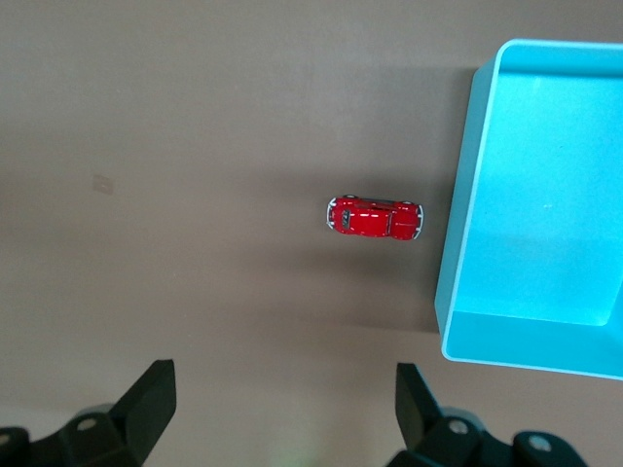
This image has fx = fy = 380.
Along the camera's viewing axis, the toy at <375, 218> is 431 mm out.
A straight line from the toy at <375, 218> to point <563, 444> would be 342 mm long.
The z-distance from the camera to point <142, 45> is 451 mm.
